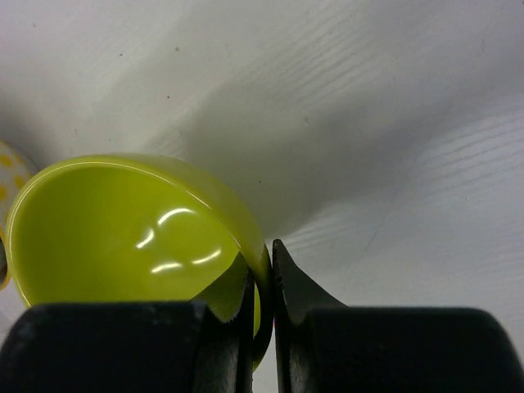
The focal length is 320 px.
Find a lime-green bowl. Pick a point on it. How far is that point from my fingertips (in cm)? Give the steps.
Where the fingertips would meet: at (265, 240), depth ≈ 14.9 cm
Lime-green bowl: at (132, 227), depth ≈ 16.3 cm
Ahead = object depth − fingertip depth = 16.3 − 14.9 = 1.4 cm
Right of the fingertips ≈ -6.8 cm
Down from the fingertips ≈ -0.5 cm
Distance = √(ahead² + right² + down²) = √(1.4² + (-6.8)² + (-0.5)²) = 7.0 cm
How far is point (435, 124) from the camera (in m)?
0.131
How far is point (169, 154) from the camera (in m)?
0.180
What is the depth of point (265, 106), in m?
0.150
